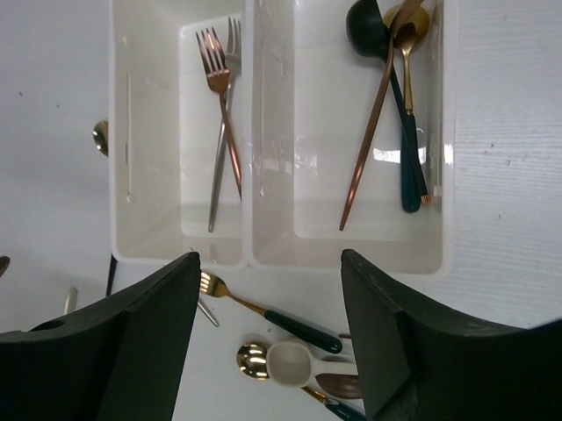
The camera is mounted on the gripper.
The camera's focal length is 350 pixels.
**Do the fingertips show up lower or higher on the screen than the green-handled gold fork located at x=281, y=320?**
higher

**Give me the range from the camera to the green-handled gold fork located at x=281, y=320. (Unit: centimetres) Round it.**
35 centimetres

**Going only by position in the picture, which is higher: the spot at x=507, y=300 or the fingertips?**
the fingertips

